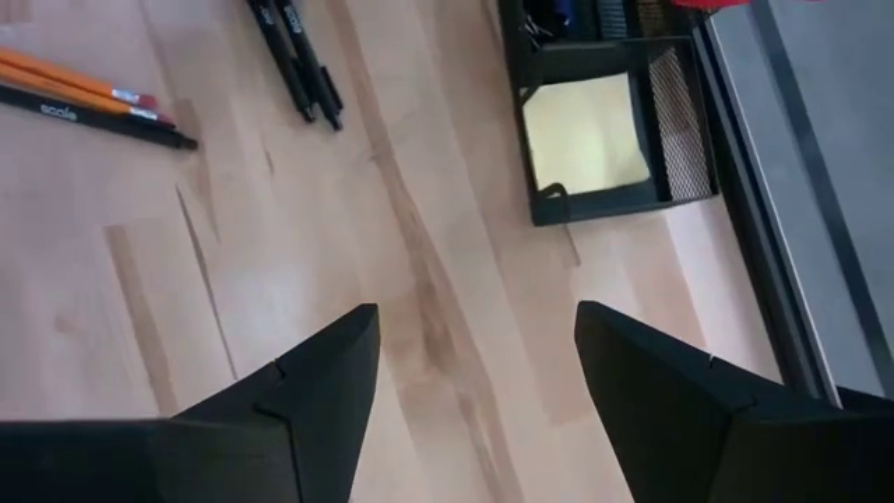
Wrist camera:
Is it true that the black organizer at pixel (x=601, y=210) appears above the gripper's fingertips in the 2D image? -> yes
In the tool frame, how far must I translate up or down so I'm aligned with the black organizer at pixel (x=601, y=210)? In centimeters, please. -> down by 2.6
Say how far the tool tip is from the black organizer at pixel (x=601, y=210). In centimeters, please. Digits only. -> 22.3
